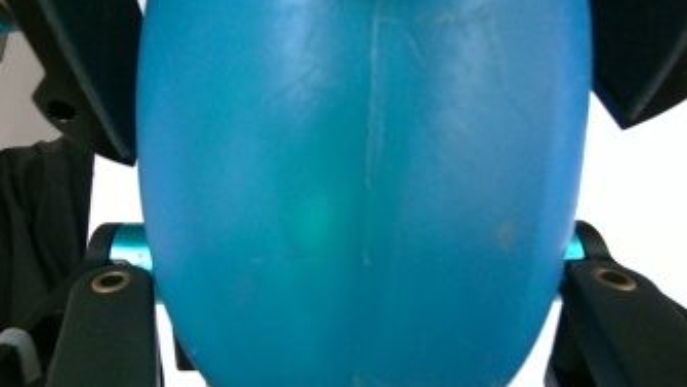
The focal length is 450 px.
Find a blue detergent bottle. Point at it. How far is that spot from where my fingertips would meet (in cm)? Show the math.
Where the fingertips would meet: at (320, 198), depth ≈ 11.2 cm
Blue detergent bottle: at (363, 108), depth ≈ 5.0 cm
Ahead = object depth - fingertip depth = 5.0 - 11.2 = -6.2 cm
Right of the fingertips ≈ 0.0 cm
Down from the fingertips ≈ -1.4 cm
Straight-line distance = √(ahead² + right² + down²) = √((-6.2)² + 0.0² + (-1.4)²) = 6.4 cm
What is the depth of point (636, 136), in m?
0.35
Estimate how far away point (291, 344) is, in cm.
6.1
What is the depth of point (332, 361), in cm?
6.2
